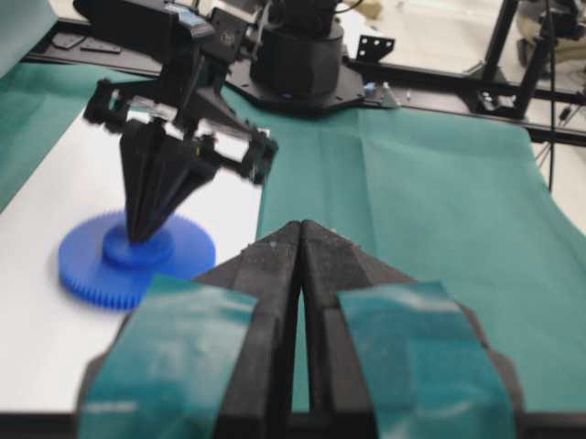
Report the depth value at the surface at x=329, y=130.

75.9 centimetres

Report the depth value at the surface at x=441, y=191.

66.8 centimetres

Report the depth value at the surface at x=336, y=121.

78.4 centimetres

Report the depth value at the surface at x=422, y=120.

80.9 centimetres

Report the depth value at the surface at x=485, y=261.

56.2 centimetres

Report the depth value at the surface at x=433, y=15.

489.7 centimetres

